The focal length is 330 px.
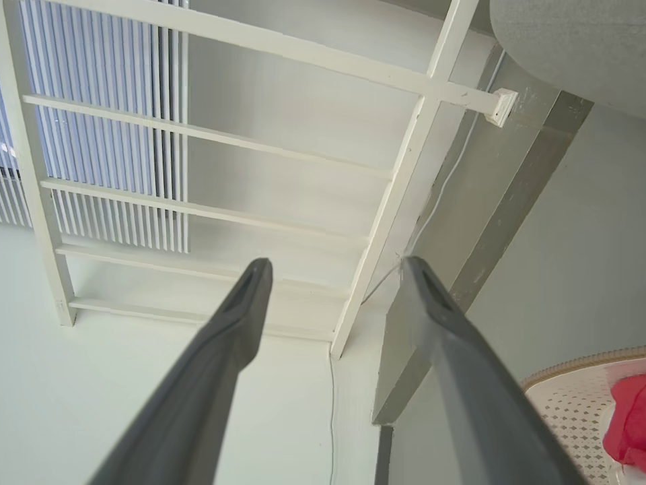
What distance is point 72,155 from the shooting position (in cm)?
83.7

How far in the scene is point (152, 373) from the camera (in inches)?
39.68

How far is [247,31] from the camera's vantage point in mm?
606

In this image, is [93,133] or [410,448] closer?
[93,133]

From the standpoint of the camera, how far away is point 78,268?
100.5 centimetres

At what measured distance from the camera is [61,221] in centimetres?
95.7

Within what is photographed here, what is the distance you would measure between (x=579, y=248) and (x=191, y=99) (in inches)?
37.45

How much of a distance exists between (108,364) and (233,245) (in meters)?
0.52

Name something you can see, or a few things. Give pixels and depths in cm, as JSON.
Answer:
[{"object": "basket", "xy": [575, 404], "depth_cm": 41.1}]

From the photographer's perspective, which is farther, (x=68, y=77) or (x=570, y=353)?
(x=68, y=77)

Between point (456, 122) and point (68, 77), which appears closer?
point (68, 77)

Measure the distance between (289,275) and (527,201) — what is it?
0.77 m

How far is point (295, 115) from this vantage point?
0.92m

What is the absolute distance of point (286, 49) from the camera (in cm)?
62.1

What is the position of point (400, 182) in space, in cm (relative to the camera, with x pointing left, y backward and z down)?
(-18.2, -76.3, -13.8)

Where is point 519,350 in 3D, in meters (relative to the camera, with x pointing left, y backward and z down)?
(-0.380, -0.627, 0.209)

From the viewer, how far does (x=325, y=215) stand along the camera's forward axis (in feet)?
3.58

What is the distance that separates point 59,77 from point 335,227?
0.82 m
